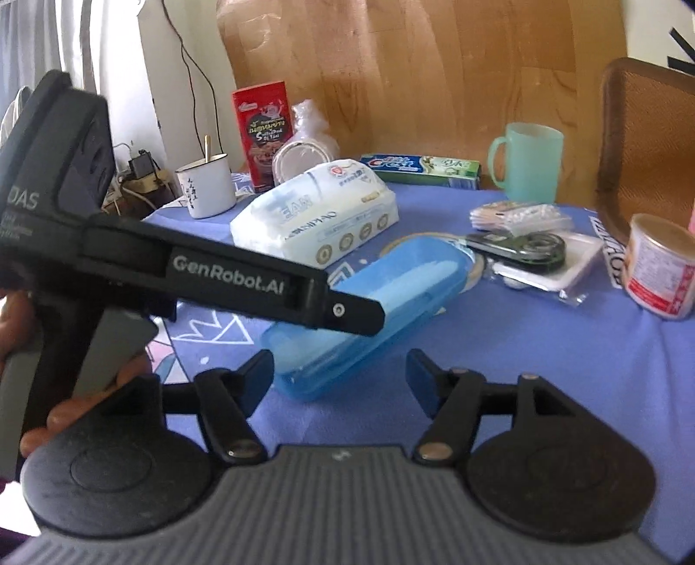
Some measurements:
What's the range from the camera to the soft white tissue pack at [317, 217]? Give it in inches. Looks like 10.9 in.
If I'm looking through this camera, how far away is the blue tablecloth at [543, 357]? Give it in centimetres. Maybe 16.3 cm.
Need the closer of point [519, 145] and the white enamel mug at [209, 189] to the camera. Point [519, 145] is the nearer one.
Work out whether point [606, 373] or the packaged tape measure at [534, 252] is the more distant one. Probably the packaged tape measure at [534, 252].
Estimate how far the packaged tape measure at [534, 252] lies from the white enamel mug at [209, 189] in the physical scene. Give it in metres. My estimate is 0.442 m.
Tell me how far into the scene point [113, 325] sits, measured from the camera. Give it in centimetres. It's about 10.4 cm away.
